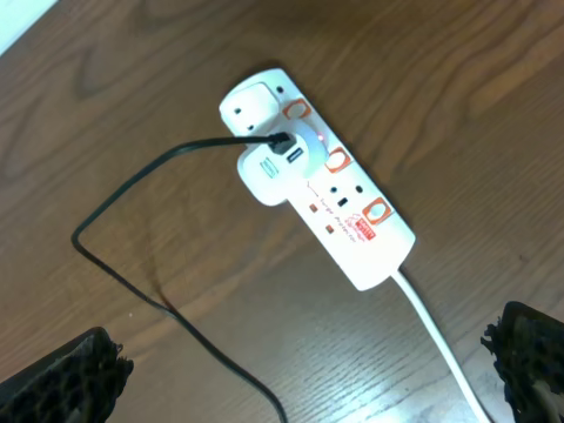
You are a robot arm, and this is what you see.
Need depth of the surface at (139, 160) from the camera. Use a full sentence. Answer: The distance from the camera to the surface at (139, 160) comes out to 0.378 m.
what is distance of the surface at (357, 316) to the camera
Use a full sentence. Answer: The estimated depth of the surface at (357, 316) from the camera is 0.338 m.
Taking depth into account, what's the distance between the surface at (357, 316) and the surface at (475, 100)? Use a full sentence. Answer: The actual distance between the surface at (357, 316) and the surface at (475, 100) is close to 0.214 m.
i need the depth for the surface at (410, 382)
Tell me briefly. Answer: The depth of the surface at (410, 382) is 0.329 m.
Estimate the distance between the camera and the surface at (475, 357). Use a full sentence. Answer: Along the camera's viewing axis, the surface at (475, 357) is 0.318 m out.
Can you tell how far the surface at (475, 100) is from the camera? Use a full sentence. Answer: The distance from the camera to the surface at (475, 100) comes out to 0.320 m.
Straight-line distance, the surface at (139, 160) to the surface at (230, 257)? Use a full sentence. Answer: The Euclidean distance from the surface at (139, 160) to the surface at (230, 257) measures 0.133 m.
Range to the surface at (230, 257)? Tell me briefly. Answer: The surface at (230, 257) is at a depth of 0.361 m.
